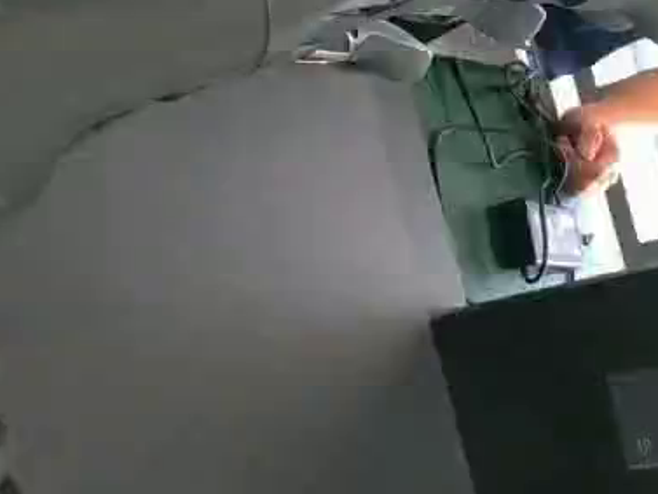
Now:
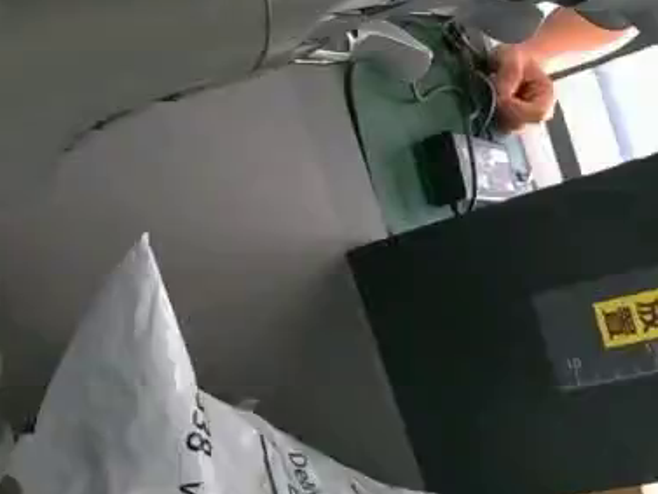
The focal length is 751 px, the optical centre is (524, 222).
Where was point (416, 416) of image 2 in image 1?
[487, 482]
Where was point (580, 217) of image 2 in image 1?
[657, 304]
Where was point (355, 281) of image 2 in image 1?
[436, 350]
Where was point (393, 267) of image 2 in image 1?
[471, 336]
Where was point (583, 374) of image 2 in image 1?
[653, 455]
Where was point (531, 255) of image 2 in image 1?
[608, 337]
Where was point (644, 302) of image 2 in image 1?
out of view
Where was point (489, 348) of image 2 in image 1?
[562, 422]
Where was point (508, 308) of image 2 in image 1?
[583, 385]
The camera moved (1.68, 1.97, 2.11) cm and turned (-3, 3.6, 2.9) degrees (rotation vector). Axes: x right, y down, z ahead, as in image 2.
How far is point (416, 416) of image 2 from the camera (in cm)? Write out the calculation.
Same point in image 1: (487, 482)
Lens distortion: small
With the camera's turn undone = (487, 482) rotated by (3, -3.6, -2.9) degrees = (453, 442)
Parallax in x = 453 - 416 = 37 px
Pixels from centre = 453 - 524 = -71 px
Depth = (focal length · move right - pixels from centre · move ahead) / parallax = (751 · 1.68 - (-71) · 2.11) / 37 = (1261.68 - (-149.81)) / 37 = 1411.49 / 37 = 38.1 cm
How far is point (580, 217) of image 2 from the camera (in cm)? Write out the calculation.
Same point in image 1: (657, 304)
Lens distortion: small
With the camera's turn undone = (657, 304) rotated by (3, -3.6, -2.9) degrees = (611, 258)
Parallax in y = 258 - 217 = 41 px
Pixels from centre = 258 - 222 = 36 px
Depth = (focal length · move down - pixels from centre · move ahead) / parallax = (751 · 1.97 - 36 · 2.11) / 41 = (1479.47 - 75.96) / 41 = 1403.51 / 41 = 34.2 cm
